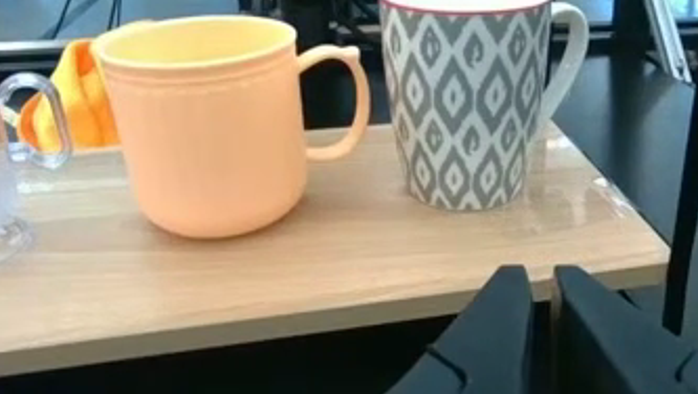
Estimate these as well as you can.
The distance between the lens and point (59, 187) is 41cm.
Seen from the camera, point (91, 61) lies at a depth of 59cm.
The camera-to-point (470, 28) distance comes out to 29cm.
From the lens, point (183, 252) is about 34cm away.
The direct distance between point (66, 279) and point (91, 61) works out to 31cm.
